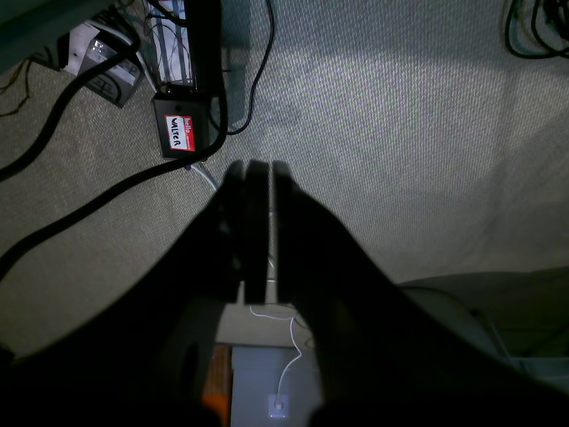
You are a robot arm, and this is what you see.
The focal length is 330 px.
farther of the spot at pixel (502, 242) and the spot at pixel (441, 66): The spot at pixel (502, 242).
Euclidean the spot at pixel (267, 88)–the spot at pixel (562, 88): 652 millimetres.
direct distance the spot at pixel (441, 66)–the spot at pixel (136, 214): 824 millimetres.
